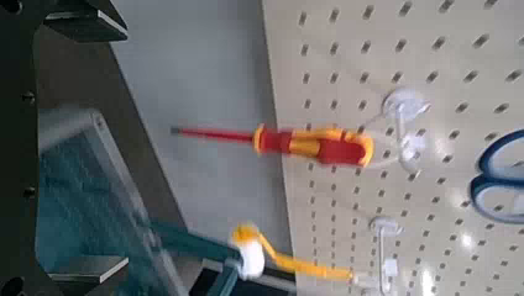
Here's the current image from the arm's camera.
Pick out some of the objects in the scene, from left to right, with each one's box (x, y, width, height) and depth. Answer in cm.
yellow white tool: [231, 224, 122, 58]; 33.3 cm
white pegboard: [263, 0, 261, 296]; 26.4 cm
white plastic hook: [382, 88, 48, 87]; 26.1 cm

